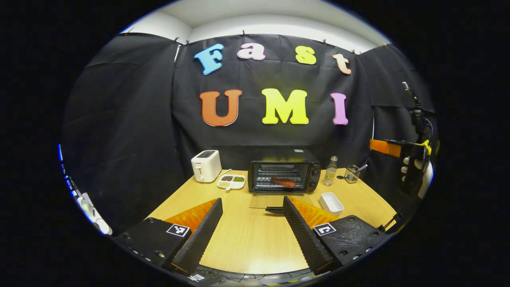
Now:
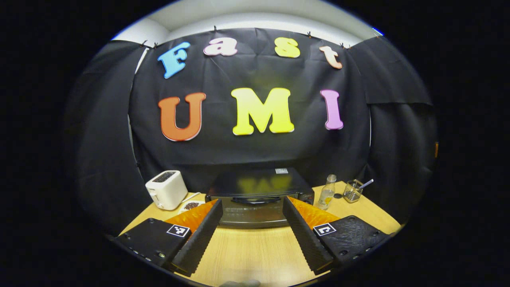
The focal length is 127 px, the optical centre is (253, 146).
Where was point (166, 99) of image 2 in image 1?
[207, 92]
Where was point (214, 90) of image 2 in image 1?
[247, 87]
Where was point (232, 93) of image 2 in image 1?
[263, 92]
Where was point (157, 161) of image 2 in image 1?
[195, 143]
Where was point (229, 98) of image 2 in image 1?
[260, 95]
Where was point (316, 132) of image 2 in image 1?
[325, 126]
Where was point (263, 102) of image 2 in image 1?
[286, 100]
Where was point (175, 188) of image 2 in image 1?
[214, 164]
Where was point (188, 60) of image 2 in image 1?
[224, 60]
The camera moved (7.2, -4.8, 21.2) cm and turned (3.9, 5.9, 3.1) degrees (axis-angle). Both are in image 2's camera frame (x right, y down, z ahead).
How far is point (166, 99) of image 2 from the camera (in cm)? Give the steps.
Match in image 1: (207, 92)
Lens distortion: too large to triangulate
Depth ≈ 58.1 cm
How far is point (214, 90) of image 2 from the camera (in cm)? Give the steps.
Match in image 1: (247, 87)
Lens distortion: too large to triangulate
Depth ≈ 62.8 cm
